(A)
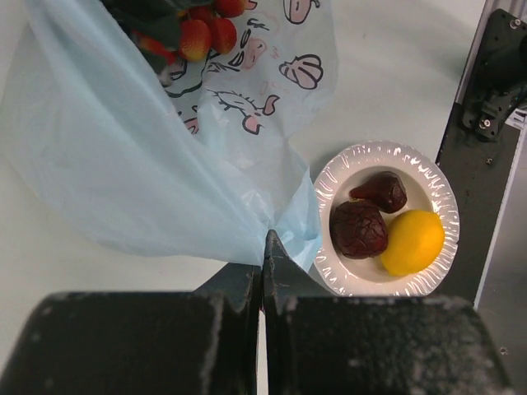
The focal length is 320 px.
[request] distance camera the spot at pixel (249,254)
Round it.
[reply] 4 inches
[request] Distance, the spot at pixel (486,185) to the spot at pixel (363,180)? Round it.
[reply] 8 inches
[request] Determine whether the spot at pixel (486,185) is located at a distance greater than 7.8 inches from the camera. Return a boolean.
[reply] True
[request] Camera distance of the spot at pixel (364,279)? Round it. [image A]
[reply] 15 inches
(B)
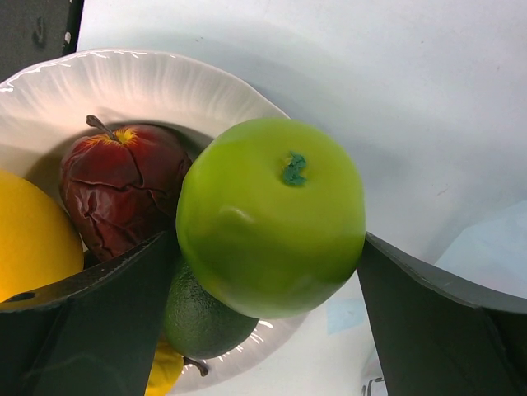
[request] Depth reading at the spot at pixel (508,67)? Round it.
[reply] 8 inches
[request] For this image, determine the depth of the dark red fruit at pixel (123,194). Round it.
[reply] 5 inches
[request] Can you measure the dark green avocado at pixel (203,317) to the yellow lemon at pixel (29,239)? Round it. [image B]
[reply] 3 inches
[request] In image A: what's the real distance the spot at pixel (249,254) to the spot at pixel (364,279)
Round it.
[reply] 12 inches
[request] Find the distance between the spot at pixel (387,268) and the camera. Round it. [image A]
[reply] 16 inches
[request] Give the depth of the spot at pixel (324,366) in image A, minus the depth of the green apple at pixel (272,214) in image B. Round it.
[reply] -3 inches
